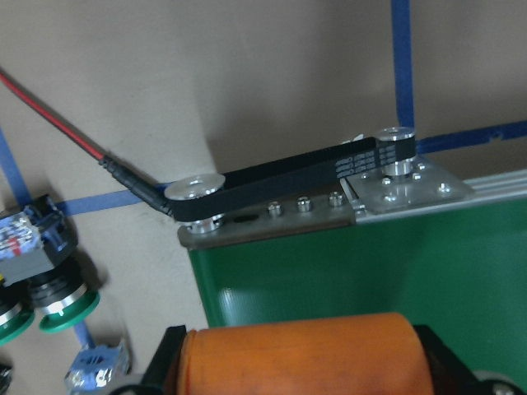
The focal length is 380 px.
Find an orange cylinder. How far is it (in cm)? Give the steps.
Location: (363, 354)
Edge pixels: (181, 354), (424, 354)
Span in pixels = 424 − 181 = 243 px
True span ≈ 8.2 cm
Depth = focal length × true span ÷ span in pixels = 380 × 8.2 ÷ 243 = 12.8 cm
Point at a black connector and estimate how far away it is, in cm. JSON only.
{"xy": [145, 191], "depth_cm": 23.3}
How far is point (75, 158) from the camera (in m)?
0.232
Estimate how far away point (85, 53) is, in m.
0.210
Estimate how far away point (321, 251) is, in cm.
17.7
